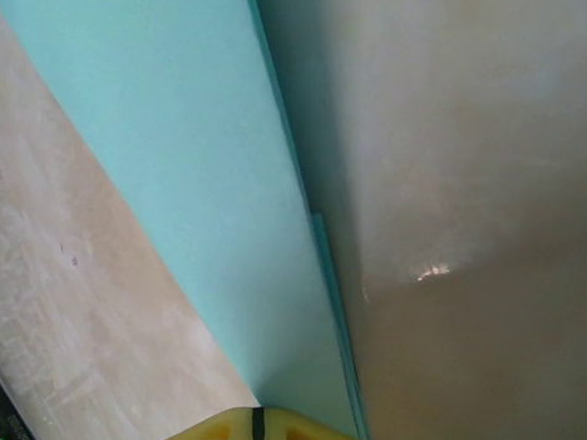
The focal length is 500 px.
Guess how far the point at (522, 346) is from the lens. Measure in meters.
0.054 metres
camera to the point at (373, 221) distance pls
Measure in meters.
0.064 metres
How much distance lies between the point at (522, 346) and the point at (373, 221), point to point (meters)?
0.022 metres
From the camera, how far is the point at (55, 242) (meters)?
0.163 metres
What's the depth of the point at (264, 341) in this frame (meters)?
0.084 metres
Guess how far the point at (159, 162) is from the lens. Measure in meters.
0.091 metres
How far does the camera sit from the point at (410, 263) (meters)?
0.061 metres
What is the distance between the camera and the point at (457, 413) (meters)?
0.062 metres
